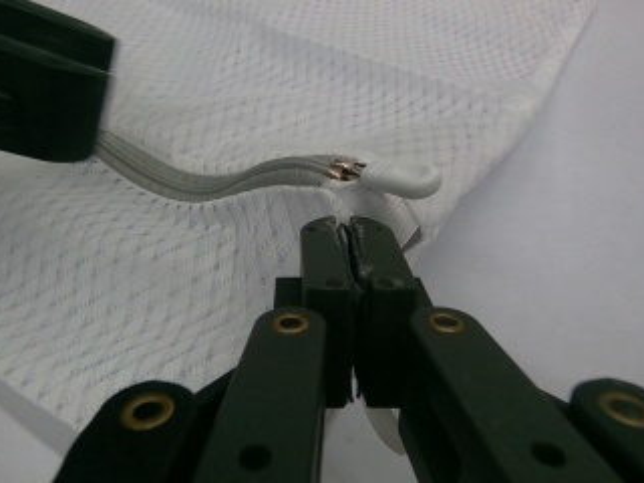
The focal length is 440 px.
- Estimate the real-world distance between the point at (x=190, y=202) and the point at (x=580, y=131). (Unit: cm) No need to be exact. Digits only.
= 18
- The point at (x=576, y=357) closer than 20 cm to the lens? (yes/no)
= Yes
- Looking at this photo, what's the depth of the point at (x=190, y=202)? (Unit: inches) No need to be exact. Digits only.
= 6
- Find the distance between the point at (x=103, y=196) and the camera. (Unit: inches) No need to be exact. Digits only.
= 7
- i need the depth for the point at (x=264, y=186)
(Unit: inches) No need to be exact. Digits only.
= 5
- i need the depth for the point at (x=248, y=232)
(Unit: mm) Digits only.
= 146
